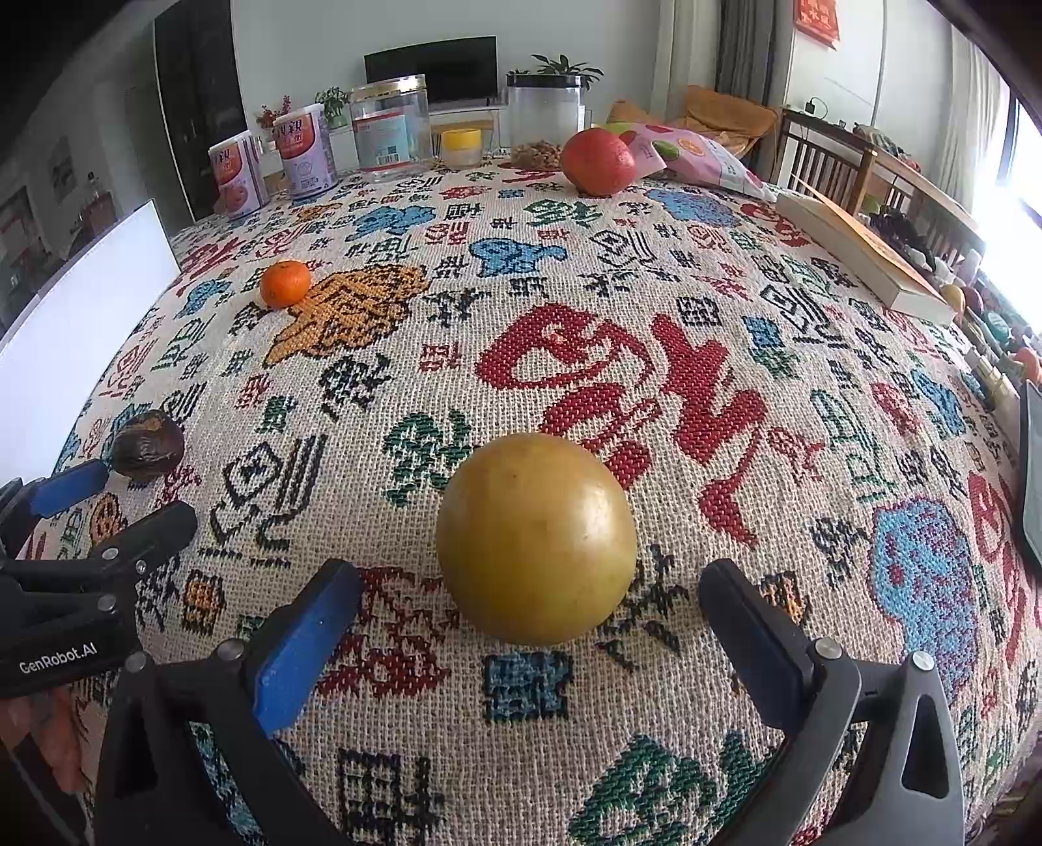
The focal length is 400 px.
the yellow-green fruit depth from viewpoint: 0.075 meters.
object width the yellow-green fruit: 0.043 meters.
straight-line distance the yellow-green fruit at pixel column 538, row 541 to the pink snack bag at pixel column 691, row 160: 0.438 meters.
